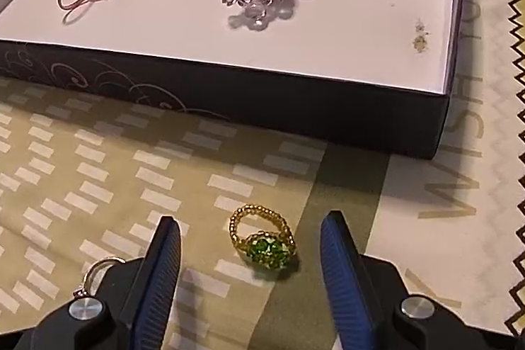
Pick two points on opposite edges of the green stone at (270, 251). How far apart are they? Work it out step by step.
Real size ~ 1.5 cm
Edge pixels: (246, 239), (290, 261)
Size in the image = sqrt((290 - 246)**2 + (261 - 239)**2) = 49 px
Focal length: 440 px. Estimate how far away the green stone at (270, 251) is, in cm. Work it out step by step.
Depth = focal length * real size / size in the image = 440 * 1.5 / 49 = 13.5 cm
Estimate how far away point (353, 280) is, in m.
0.09
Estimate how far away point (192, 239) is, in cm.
13.9
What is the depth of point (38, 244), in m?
0.15
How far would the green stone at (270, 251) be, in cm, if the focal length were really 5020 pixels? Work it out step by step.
Depth = focal length * real size / size in the image = 5020 * 1.5 / 49 = 153.7 cm
